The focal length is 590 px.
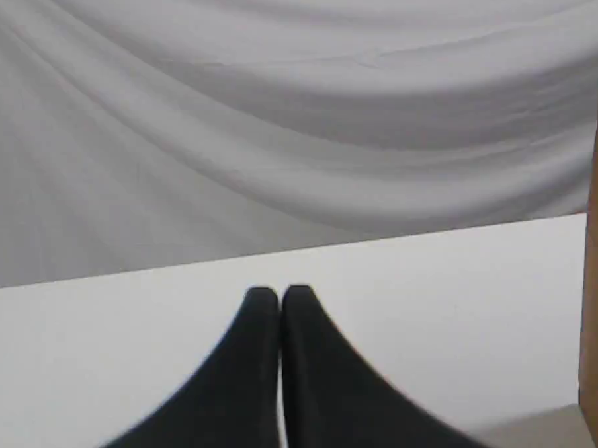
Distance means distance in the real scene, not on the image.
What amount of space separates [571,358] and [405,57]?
0.936 metres

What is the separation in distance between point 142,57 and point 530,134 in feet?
2.964

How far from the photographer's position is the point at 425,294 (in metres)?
0.622

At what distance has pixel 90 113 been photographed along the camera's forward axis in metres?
1.328

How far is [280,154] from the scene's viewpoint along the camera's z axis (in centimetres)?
137.1

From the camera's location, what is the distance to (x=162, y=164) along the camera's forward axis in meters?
1.366

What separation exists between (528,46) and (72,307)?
1106 mm

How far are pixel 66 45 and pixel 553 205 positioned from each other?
3.945 feet

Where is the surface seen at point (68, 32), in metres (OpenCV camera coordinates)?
(-0.501, -0.418, 1.260)

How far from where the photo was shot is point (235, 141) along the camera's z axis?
1351mm

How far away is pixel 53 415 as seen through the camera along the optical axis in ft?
1.668

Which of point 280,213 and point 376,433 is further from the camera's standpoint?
point 280,213

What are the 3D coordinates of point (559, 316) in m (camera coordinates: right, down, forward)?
(0.234, 0.083, 0.559)

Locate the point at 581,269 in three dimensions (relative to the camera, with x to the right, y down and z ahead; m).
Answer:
(0.287, 0.046, 0.631)

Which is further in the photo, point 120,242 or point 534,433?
point 120,242

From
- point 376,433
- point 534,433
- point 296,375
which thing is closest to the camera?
point 376,433

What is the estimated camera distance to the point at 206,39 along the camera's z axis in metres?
1.255

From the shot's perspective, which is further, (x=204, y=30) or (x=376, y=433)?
(x=204, y=30)

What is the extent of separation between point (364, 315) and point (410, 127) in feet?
2.812

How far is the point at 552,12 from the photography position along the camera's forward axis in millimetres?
1297

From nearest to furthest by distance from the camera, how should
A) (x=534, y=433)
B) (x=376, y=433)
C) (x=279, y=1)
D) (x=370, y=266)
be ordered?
(x=376, y=433)
(x=534, y=433)
(x=370, y=266)
(x=279, y=1)

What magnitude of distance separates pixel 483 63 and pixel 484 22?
0.089 metres

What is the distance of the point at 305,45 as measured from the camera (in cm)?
128.0
